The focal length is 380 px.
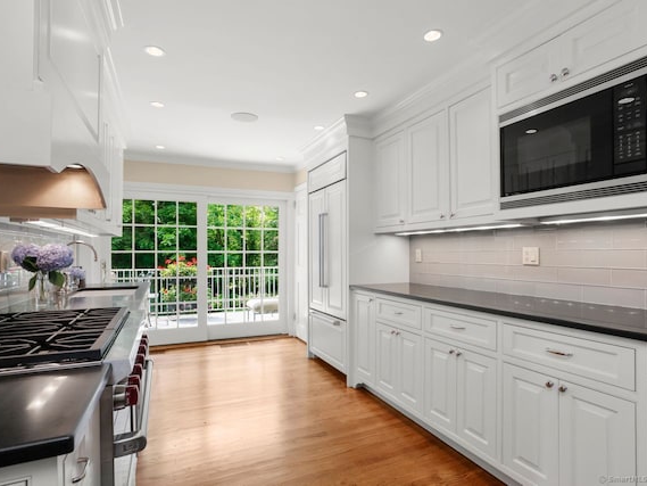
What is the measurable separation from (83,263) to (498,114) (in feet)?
12.3

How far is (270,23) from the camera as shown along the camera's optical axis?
82.5 inches

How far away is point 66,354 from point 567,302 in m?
2.34

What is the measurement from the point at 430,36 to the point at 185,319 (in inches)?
171

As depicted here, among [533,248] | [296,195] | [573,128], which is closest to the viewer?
[573,128]

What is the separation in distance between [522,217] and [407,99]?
1.48 meters

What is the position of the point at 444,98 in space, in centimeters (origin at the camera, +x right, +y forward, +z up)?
(88, 273, 105)

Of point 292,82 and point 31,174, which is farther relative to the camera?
point 292,82

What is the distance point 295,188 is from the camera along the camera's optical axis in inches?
217

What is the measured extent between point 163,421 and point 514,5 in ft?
11.1

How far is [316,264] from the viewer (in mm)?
4159

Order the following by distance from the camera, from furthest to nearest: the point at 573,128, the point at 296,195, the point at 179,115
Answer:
the point at 296,195 → the point at 179,115 → the point at 573,128

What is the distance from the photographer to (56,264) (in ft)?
6.47

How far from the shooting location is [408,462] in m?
2.19

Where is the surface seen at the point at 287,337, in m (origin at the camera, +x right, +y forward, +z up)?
(-0.51, 5.36, -1.34)

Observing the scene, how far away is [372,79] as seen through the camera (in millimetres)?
2757

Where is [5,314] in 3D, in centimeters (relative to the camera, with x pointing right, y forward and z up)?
(-141, 170, -32)

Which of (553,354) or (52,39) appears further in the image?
(553,354)

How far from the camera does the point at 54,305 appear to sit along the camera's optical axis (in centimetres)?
206

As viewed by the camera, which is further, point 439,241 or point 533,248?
point 439,241

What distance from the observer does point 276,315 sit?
5503 mm

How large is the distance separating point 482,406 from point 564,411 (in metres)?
0.49

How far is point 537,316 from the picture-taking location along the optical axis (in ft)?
5.58
